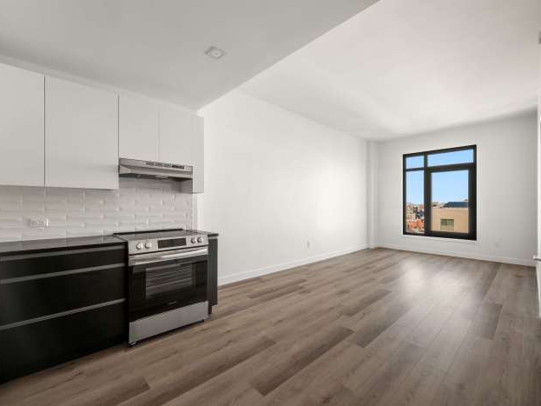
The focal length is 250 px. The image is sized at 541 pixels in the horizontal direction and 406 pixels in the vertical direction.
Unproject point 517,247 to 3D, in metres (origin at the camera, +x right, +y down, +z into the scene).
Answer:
(4.97, 0.89, 5.40)

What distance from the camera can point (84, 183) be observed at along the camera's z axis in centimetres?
226

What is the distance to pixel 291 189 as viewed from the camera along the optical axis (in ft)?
16.3

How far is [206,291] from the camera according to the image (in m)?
2.67

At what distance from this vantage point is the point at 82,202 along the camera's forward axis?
8.23 ft

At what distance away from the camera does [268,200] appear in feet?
14.8

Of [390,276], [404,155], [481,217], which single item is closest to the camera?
[390,276]

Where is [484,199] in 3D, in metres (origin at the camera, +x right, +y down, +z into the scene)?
(4.63, -0.07, 5.80)

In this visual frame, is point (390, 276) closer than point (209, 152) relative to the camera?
No

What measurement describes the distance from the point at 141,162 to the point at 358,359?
263 centimetres

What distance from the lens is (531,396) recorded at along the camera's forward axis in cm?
175

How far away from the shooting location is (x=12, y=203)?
7.04ft

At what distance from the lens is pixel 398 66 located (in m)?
3.32

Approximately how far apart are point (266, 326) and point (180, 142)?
2.21 metres

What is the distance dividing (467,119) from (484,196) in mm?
1719

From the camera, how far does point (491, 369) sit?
2.02 m

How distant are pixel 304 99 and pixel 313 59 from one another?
1.23 metres

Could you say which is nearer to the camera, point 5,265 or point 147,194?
point 5,265

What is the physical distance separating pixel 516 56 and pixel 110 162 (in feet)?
15.6

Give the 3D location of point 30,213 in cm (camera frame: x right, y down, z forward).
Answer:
(-221, 10, 223)

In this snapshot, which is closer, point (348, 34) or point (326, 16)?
point (326, 16)

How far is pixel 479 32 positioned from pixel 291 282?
12.2 feet

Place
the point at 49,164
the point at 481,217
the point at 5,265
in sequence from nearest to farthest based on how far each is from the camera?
1. the point at 5,265
2. the point at 49,164
3. the point at 481,217
